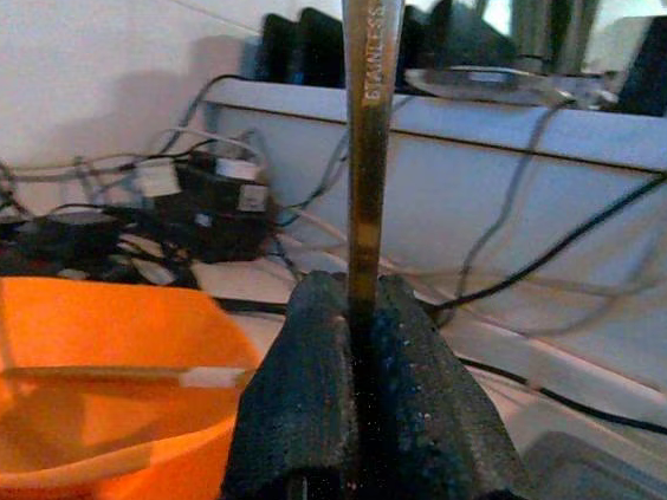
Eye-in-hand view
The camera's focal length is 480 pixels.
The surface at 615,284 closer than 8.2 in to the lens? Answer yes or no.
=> No
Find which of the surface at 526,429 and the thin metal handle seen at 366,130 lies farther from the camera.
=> The surface at 526,429, by depth.
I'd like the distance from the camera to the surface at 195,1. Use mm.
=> It's 710 mm away.
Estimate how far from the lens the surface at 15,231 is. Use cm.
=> The surface at 15,231 sits about 46.4 cm away.
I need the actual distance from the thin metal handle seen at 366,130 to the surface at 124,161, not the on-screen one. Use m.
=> They're about 0.715 m apart.
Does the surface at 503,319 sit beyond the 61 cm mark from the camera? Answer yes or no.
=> No
